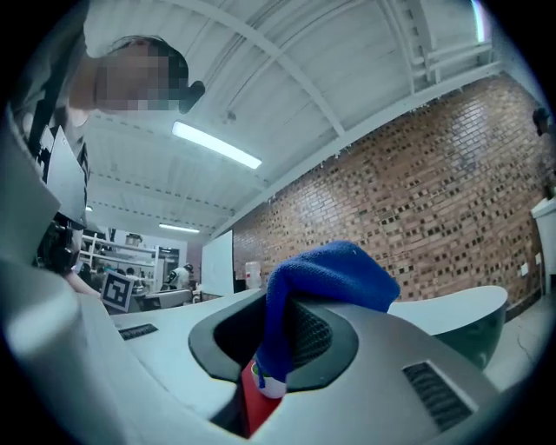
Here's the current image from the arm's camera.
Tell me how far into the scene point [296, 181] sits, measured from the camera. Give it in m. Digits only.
2.55
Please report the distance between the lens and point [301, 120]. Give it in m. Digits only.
1.91
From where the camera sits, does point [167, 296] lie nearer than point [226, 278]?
yes
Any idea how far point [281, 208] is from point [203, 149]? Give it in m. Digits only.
2.00
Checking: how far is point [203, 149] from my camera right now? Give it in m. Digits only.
2.24
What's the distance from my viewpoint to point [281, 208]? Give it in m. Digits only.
2.71
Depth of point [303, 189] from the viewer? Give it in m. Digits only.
2.37
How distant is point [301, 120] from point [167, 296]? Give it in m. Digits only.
2.67
